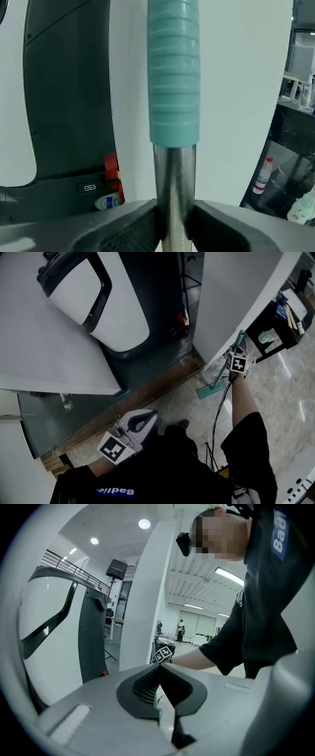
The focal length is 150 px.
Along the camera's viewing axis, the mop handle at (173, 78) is 64mm out.
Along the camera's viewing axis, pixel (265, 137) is 194mm out.
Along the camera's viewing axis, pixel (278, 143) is 456mm out.
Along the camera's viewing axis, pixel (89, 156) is 542mm out.
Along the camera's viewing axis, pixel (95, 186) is 567mm out.
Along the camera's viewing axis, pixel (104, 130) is 544mm out.
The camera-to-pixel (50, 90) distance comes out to 418mm.
